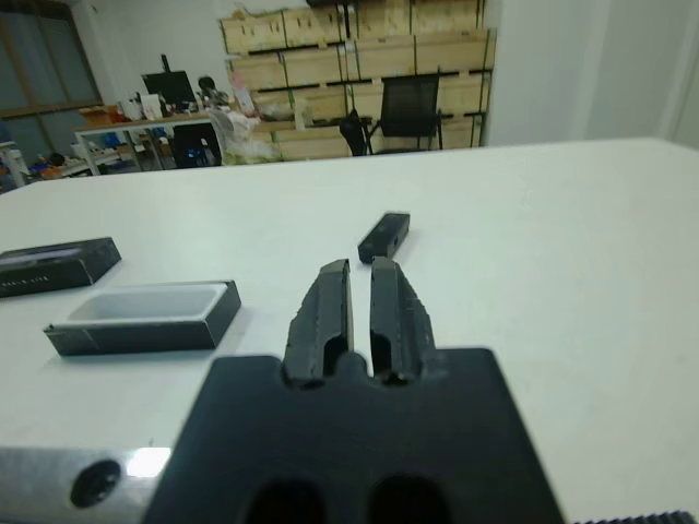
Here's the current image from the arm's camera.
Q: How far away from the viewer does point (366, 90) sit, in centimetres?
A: 256.6 cm.
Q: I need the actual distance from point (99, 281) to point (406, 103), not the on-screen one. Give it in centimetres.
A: 220.2 cm.
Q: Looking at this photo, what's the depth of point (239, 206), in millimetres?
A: 482 mm.
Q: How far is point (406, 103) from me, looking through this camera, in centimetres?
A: 211.5 cm.
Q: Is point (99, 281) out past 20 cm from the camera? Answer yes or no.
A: Yes.
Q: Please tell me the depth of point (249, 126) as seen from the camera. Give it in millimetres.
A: 2318 mm.
